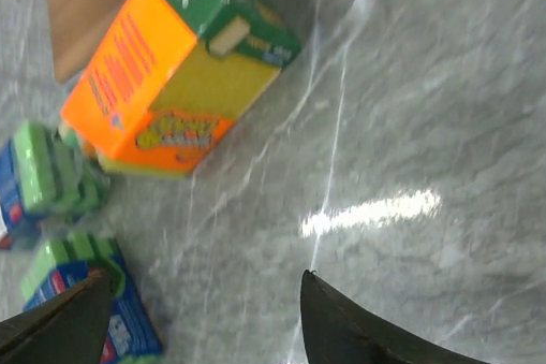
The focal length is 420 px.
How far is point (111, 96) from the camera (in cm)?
25.1
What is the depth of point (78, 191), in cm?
35.7
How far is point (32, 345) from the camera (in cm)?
8.7
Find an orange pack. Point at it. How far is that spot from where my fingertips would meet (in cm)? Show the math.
Where the fingertips would meet: pixel (203, 283), depth ≈ 14.9 cm
Orange pack: pixel (194, 45), depth ≈ 20.9 cm
Ahead = object depth − fingertip depth = 20.9 − 14.9 = 6.0 cm
Right of the fingertips ≈ -0.7 cm
Down from the fingertips ≈ -11.1 cm
Distance = √(ahead² + right² + down²) = √(6.0² + (-0.7)² + (-11.1)²) = 12.6 cm
